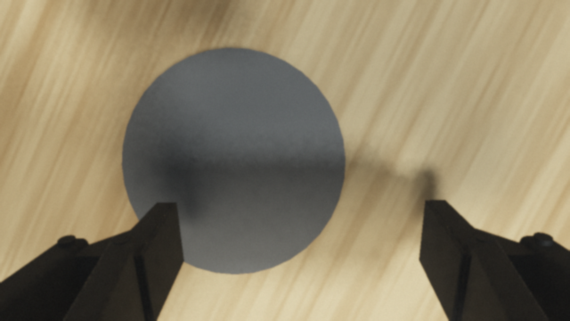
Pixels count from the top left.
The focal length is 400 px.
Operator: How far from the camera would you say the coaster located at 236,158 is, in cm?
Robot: About 15.6 centimeters from the camera.
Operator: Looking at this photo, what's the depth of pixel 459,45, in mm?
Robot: Estimated at 152 millimeters.
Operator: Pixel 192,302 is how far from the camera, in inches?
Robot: Close to 6.5 inches.
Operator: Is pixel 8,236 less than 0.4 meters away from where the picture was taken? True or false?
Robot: True
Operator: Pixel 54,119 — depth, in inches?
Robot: Approximately 6.5 inches.
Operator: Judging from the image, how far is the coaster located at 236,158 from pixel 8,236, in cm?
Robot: My estimate is 10.5 centimeters.
